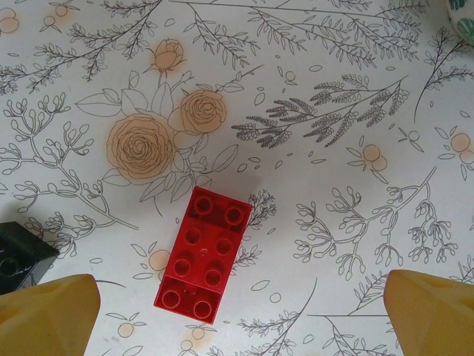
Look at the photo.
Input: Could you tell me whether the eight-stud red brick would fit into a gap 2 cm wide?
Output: no
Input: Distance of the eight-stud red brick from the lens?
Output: I'd estimate 14.5 cm.
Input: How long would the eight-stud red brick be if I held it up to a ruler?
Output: I make the eight-stud red brick about 6.2 cm.
